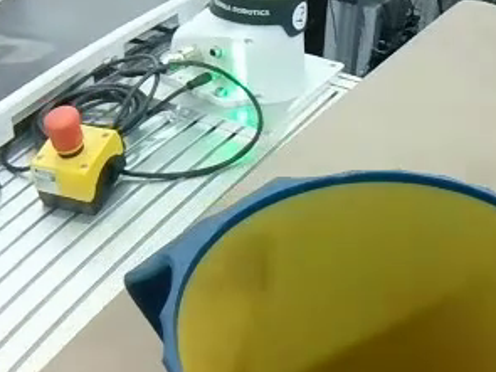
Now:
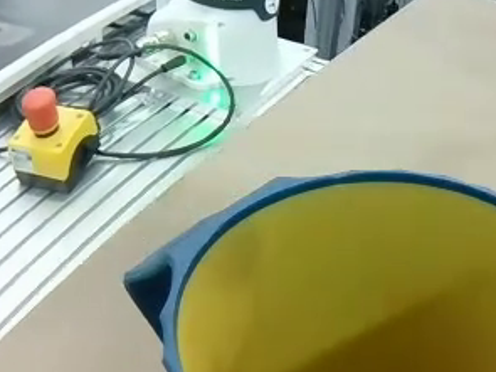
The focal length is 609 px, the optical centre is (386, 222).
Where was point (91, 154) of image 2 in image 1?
[117, 173]
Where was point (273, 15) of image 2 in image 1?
[300, 31]
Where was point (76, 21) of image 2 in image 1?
[99, 36]
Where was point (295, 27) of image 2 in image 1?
[317, 42]
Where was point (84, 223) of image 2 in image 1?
[112, 245]
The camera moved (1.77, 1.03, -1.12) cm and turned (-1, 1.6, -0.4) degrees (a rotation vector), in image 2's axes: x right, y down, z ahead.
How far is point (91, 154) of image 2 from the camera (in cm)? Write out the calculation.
Same point in image 1: (117, 173)
Lens distortion: too large to triangulate
Estimated depth ≈ 62.1 cm
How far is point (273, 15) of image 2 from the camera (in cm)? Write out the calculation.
Same point in image 1: (300, 31)
Lens distortion: too large to triangulate
Estimated depth ≈ 75.8 cm
